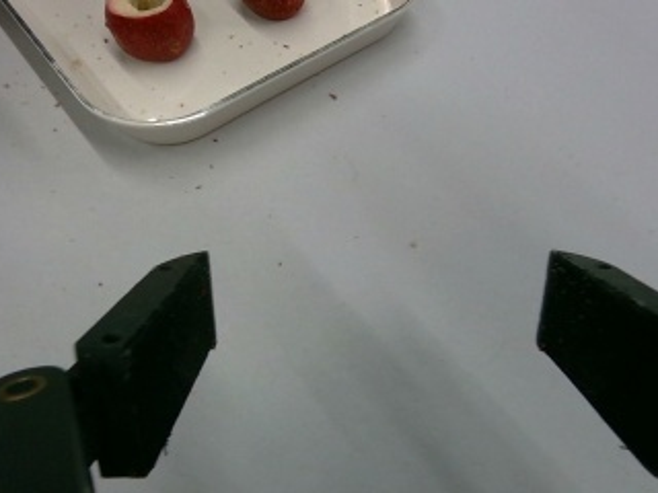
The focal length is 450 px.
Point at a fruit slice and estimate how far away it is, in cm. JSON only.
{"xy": [151, 25], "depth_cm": 16.0}
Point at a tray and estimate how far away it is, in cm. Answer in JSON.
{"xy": [165, 101], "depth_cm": 16.8}
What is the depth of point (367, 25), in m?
0.173
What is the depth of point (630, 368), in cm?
7.2
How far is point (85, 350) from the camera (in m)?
0.061
